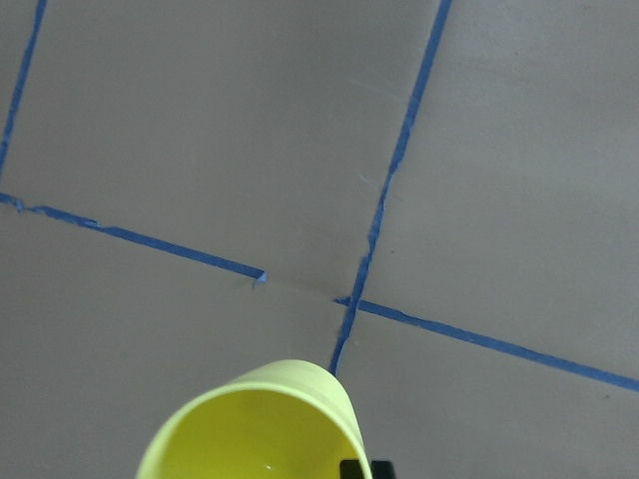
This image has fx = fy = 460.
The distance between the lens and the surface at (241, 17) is 0.457 m.
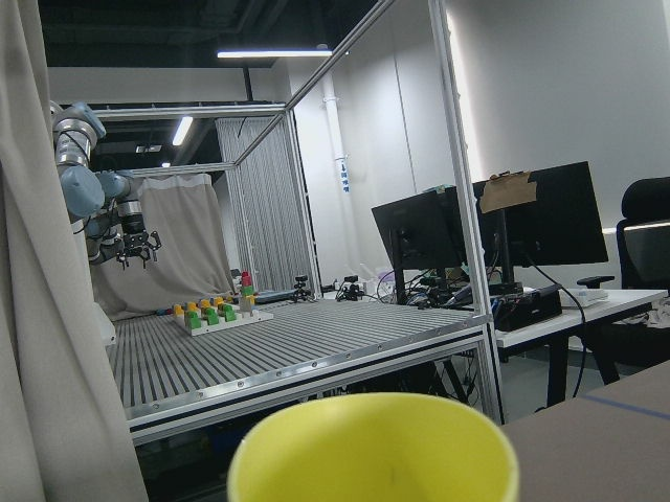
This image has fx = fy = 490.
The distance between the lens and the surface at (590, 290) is 1.514 m.
